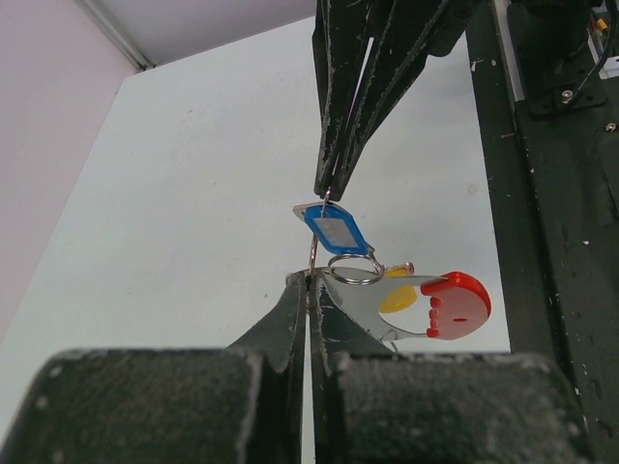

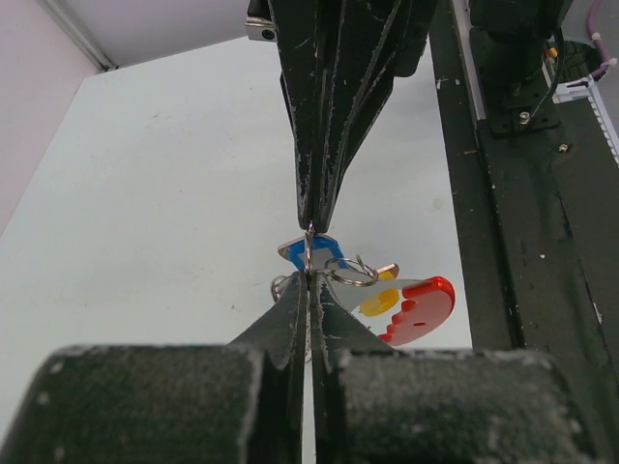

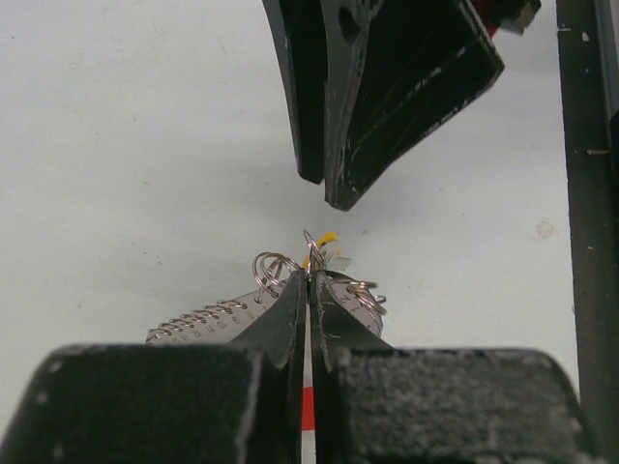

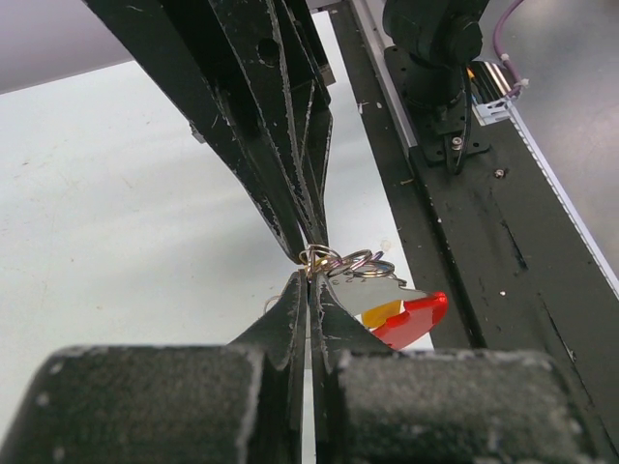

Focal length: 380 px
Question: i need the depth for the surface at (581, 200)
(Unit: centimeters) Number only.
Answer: 37.3

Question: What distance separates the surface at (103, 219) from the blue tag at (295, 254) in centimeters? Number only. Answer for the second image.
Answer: 50.7

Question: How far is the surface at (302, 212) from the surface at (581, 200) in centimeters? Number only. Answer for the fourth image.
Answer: 34.8

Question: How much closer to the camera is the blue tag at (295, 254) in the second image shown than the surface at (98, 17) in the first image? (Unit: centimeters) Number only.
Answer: 62.9

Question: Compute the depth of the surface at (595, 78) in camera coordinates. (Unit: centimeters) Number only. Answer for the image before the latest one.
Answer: 31.1

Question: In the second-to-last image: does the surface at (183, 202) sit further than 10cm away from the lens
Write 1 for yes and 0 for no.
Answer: 1

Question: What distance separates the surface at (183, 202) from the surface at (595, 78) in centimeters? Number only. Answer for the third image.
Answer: 35.6

